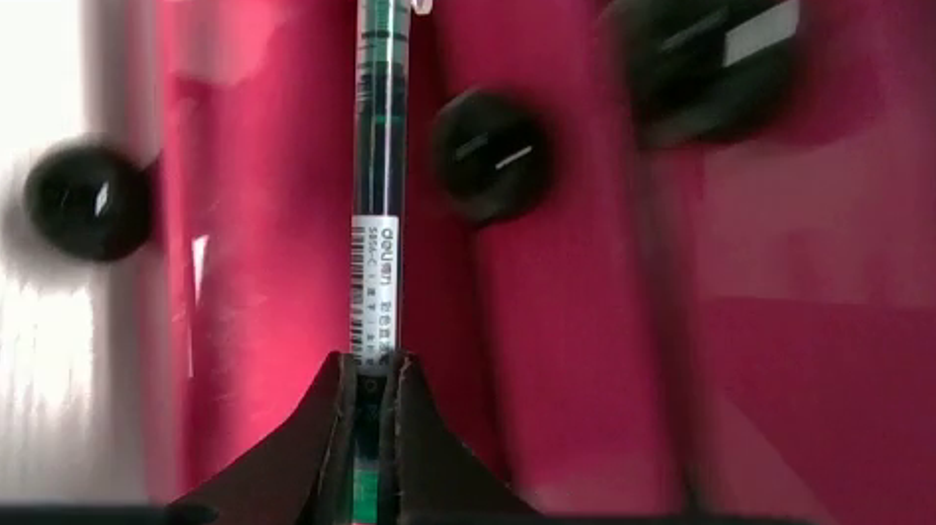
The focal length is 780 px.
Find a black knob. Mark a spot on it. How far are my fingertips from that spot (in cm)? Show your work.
Where the fingertips would meet: at (376, 372), depth: about 14.9 cm
Black knob: at (85, 196), depth: about 17.7 cm
Ahead = object depth - fingertip depth = 17.7 - 14.9 = 2.8 cm
Right of the fingertips: about -6.8 cm
Down from the fingertips: about -3.7 cm
Distance = sqrt(ahead^2 + right^2 + down^2) = sqrt(2.8^2 + (-6.8)^2 + (-3.7)^2) = 8.2 cm
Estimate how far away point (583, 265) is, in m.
0.158
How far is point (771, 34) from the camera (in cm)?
10.6
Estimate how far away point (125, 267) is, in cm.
21.4
